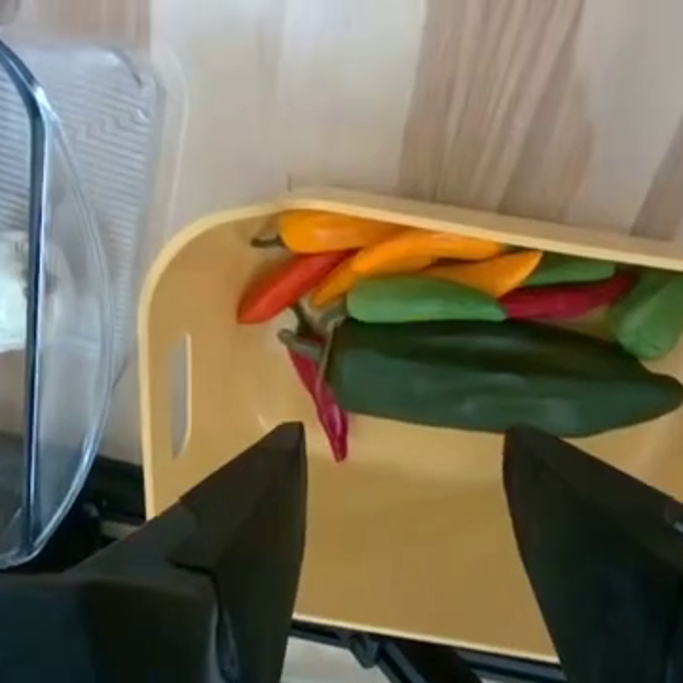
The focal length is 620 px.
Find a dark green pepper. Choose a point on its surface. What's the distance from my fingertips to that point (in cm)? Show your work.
Where the fingertips would meet: pixel (406, 455), depth: about 11.0 cm
Dark green pepper: pixel (463, 376), depth: about 21.6 cm
Forward = object depth - fingertip depth = 21.6 - 11.0 = 10.6 cm
Right of the fingertips: about 3.0 cm
Down from the fingertips: about -0.9 cm
Distance = sqrt(forward^2 + right^2 + down^2) = sqrt(10.6^2 + 3.0^2 + (-0.9)^2) = 11.1 cm
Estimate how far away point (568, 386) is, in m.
0.215
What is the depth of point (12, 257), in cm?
21.4
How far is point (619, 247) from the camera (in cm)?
17.9
